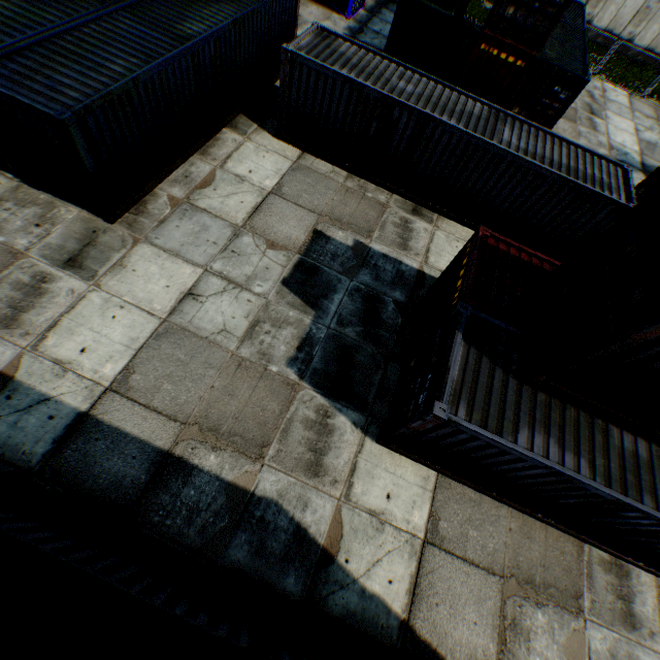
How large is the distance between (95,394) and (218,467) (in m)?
3.23

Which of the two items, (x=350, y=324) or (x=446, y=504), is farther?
(x=350, y=324)

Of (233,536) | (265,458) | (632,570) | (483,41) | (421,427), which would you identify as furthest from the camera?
(483,41)

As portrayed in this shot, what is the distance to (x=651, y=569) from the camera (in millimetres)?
7930

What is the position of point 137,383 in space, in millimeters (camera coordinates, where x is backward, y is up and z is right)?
(-7707, -1240, -4492)

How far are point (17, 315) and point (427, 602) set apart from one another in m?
11.3

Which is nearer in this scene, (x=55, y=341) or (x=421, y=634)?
(x=421, y=634)

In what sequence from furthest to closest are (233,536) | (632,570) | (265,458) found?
(632,570) → (265,458) → (233,536)

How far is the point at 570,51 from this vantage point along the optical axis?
16469mm

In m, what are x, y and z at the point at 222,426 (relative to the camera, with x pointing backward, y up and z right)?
(-7.65, -2.23, -2.50)

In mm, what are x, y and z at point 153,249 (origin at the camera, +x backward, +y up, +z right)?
(-9484, 2327, -5083)

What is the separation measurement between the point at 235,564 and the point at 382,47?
969 inches

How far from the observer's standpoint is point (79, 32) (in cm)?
877

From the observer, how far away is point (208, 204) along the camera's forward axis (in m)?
10.7

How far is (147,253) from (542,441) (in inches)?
414

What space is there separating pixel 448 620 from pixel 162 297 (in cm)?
996

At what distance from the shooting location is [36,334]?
7738 millimetres

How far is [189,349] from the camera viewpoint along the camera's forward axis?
8.34 metres

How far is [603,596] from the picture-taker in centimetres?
765

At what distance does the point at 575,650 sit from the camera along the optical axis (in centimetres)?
704

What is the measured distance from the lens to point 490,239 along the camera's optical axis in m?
8.27

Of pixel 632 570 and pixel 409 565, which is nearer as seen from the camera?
pixel 409 565

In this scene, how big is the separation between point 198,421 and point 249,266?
15.3ft
